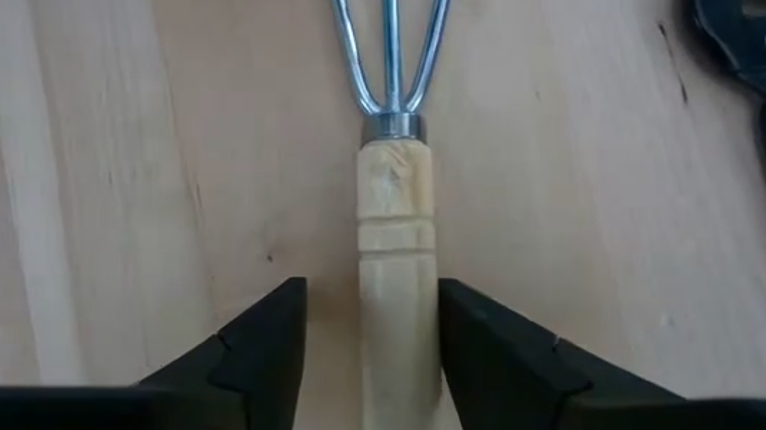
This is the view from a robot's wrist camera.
How would the gripper need to translate, in its own coordinates, for its tips to touch the handle near (400, 360), in cm? No need to be exact.
0 centimeters right, 0 centimeters down, 2 centimeters back
